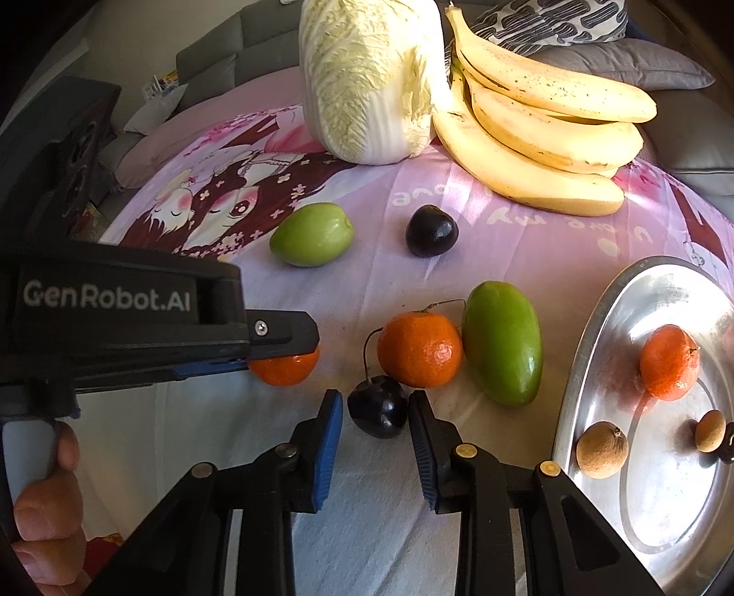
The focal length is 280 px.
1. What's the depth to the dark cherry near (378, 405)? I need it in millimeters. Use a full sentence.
The dark cherry near (378, 405) sits 110 mm from the camera.
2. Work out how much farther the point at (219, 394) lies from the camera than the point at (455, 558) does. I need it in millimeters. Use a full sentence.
Compared with the point at (455, 558), the point at (219, 394) is farther from the lens by 58 mm.
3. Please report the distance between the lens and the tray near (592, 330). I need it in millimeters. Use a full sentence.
Along the camera's viewing axis, the tray near (592, 330) is 92 mm out.
